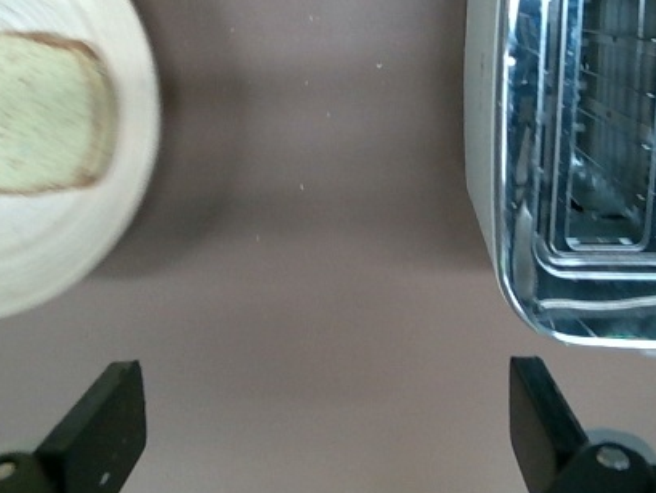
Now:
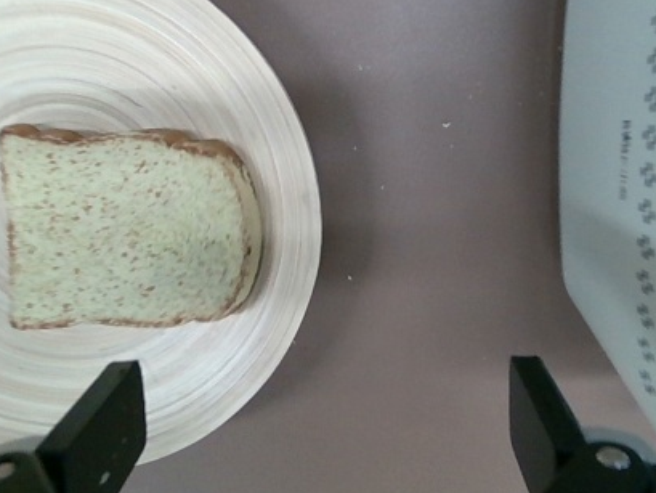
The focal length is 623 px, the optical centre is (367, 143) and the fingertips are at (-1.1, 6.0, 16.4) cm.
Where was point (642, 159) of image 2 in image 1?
[486, 79]
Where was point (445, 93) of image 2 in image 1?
[378, 41]
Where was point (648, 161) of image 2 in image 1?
[487, 79]
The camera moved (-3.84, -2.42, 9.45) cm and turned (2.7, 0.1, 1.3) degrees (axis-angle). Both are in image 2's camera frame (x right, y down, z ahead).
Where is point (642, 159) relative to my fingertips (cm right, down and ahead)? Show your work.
In image 1: (486, 79)
Lens distortion: small
With the camera's turn undone = (486, 79) rotated by (-2.7, -0.1, -1.3) degrees = (483, 106)
Disparity in x = 483 − 642 = -159 px
Pixels from centre = 483 − 367 = 116 px
Depth = (focal length × move right − pixels from centre × move ahead) / disparity = (623 × (-3.84) − 116 × 9.45) / (-159) = (-2392.32 − 1096.2) / (-159) = -3488.52 / (-159) = 21.9 cm
Right of the camera = (x − centre x) × depth / focal length = (642 − 367) × 21.9 / 623 = 9.7 cm
Down from the camera = (y − centre y) × depth / focal length = (159 − 143) × 21.9 / 623 = 0.6 cm
Offset = (right, down, depth) − fingertips = (9.7, 0.6, 21.9) − (-1.1, 6.0, 16.4) = (10.8, -5.4, 5.5) cm
Would the fingertips close on that exact spot? no
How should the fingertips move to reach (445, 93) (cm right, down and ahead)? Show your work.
In image 1: (378, 41)
Lens distortion: small
With the camera's turn undone = (378, 41) rotated by (-2.7, -0.1, -1.3) degrees = (375, 71)
Disparity in x = 375 − 445 = -70 px
Pixels from centre = 375 − 367 = 8 px
Depth = (focal length × move right − pixels from centre × move ahead) / disparity = (623 × (-3.84) − 8 × 9.45) / (-70) = (-2392.32 − 75.6) / (-70) = -2467.92 / (-70) = 35.3 cm
Right of the camera = (x − centre x) × depth / focal length = (445 − 367) × 35.3 / 623 = 4.4 cm
Down from the camera = (y − centre y) × depth / focal length = (93 − 143) × 35.3 / 623 = -2.8 cm
Offset = (right, down, depth) − fingertips = (4.4, -2.8, 35.3) − (-1.1, 6.0, 16.4) = (5.5, -8.8, 18.9) cm
Would the fingertips close on that exact spot? no
